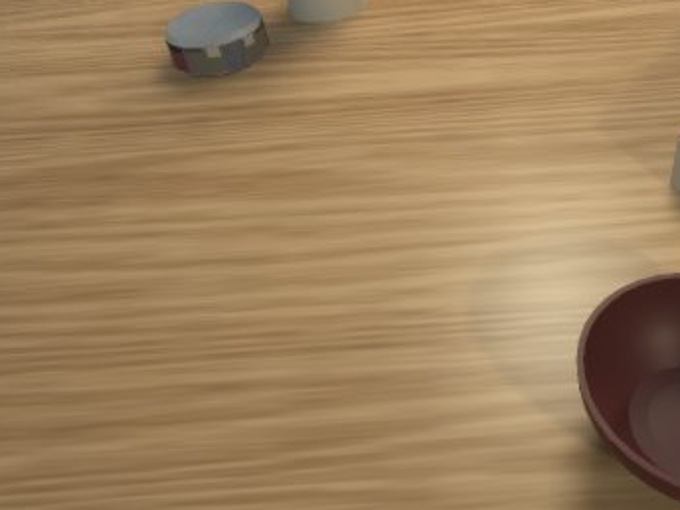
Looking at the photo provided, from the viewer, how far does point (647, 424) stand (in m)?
0.311

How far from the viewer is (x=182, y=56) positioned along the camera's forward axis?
606 millimetres

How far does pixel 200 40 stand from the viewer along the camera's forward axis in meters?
0.592

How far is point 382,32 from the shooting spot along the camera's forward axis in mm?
632

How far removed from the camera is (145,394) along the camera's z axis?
0.385m

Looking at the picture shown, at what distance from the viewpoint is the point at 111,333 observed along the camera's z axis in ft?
1.378

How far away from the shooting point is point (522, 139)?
484 mm

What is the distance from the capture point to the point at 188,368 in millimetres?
391
